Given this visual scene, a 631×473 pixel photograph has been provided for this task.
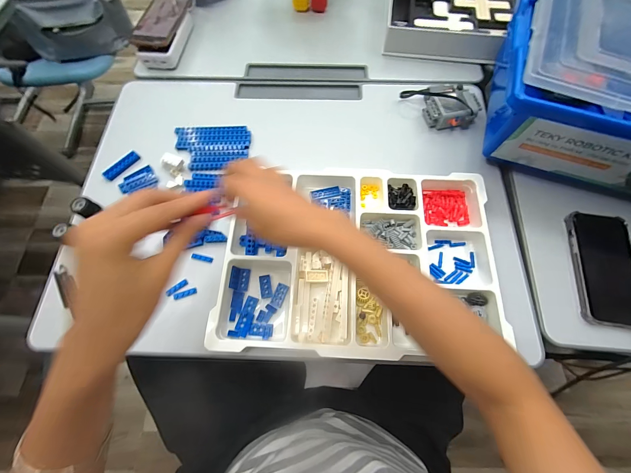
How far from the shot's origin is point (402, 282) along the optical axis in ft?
0.89

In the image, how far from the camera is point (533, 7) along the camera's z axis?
1.258ft

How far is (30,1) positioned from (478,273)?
1.28 metres

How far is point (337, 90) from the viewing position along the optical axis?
528 mm

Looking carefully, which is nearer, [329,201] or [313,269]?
[313,269]

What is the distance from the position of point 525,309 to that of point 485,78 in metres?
0.43

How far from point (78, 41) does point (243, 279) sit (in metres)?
1.08

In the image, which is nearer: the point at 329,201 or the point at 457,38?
the point at 329,201

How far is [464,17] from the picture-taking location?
0.52 m

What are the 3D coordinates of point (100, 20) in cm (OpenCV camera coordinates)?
(-69.1, -69.3, 87.7)

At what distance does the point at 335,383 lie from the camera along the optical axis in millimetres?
540

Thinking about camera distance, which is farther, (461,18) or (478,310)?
(461,18)

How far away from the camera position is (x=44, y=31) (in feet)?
2.67

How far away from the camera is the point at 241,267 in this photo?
0.40 m

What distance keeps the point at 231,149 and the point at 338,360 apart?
1.479 ft

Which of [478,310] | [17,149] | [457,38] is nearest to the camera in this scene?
[478,310]

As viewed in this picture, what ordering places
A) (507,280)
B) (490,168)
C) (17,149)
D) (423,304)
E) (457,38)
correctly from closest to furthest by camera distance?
(423,304)
(507,280)
(490,168)
(457,38)
(17,149)

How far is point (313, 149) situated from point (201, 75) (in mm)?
277

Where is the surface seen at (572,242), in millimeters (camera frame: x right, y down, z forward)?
(381, 9, 405)

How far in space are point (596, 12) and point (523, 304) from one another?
393 millimetres

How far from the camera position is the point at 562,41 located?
13.43 inches

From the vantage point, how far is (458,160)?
47.1 cm

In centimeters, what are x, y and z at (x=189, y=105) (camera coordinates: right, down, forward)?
(-22.8, -23.8, 49.5)
